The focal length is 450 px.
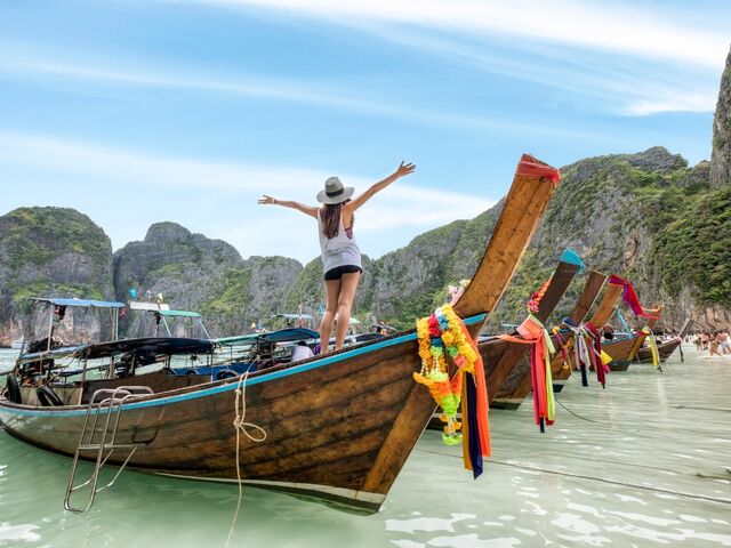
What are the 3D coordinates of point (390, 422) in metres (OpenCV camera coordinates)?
(0.16, 0.96, 2.88)

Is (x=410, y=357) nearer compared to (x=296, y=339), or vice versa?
(x=410, y=357)

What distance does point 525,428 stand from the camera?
637cm

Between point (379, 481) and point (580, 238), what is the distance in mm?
80740

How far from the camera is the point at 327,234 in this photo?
12.9 ft

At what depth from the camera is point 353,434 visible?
2.98 meters

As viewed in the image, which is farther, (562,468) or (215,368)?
(215,368)

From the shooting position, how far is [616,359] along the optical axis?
51.6 feet

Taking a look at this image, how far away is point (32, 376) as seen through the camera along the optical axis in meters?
10.3

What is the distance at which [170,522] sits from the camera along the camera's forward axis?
327cm

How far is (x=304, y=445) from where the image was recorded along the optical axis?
3.14 meters

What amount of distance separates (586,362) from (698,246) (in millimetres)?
45750

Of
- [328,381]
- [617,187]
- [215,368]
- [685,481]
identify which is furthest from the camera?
[617,187]

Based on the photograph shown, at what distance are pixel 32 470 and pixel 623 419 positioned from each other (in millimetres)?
7970

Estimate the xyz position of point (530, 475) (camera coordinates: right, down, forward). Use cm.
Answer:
(150, 183, 407)

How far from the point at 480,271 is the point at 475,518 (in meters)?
1.75

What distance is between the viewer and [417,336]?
276 centimetres

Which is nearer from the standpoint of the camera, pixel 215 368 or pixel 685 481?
pixel 685 481

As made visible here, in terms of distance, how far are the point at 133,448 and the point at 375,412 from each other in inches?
98.8

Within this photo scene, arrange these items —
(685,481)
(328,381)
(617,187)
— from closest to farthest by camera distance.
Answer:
1. (328,381)
2. (685,481)
3. (617,187)

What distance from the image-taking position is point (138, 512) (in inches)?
139

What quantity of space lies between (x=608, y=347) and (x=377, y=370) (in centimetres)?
1444

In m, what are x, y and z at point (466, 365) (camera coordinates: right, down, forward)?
(0.60, 0.55, 2.68)
